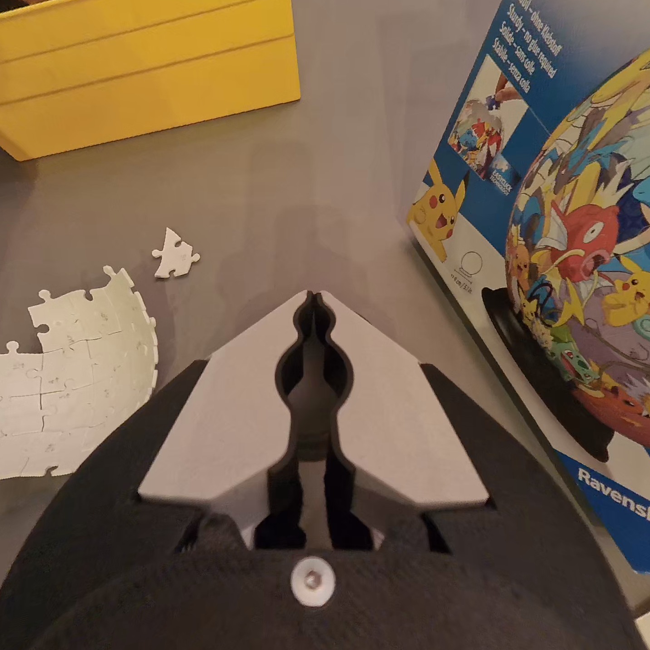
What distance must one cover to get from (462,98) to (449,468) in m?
0.16

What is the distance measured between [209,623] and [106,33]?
0.34 meters

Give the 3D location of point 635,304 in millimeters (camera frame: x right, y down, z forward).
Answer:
(98, -6, 120)

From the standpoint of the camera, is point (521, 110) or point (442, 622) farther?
point (521, 110)

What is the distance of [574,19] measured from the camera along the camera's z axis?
11.9cm

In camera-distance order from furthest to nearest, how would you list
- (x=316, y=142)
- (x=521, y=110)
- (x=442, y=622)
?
(x=316, y=142)
(x=521, y=110)
(x=442, y=622)

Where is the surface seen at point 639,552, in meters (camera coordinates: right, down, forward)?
(0.113, 0.082, 0.135)

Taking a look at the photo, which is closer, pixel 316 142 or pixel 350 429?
pixel 350 429

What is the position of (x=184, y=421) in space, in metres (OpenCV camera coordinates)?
(-0.030, 0.021, 0.077)

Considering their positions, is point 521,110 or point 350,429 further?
point 521,110

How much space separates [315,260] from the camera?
0.784 feet

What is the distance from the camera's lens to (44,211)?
0.965 ft

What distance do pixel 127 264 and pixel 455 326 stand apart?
225mm

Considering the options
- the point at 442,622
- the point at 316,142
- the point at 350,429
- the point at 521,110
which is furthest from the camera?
the point at 316,142

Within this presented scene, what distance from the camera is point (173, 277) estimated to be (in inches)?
9.72

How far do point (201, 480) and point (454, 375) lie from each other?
15.7 cm

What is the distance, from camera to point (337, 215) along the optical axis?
0.25m

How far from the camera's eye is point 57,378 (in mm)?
211

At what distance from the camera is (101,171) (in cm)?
30.8

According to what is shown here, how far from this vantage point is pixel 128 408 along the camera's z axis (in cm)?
19.9

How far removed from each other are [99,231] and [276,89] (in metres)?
0.18

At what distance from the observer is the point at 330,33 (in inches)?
14.16

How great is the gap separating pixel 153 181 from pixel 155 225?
1.96 inches
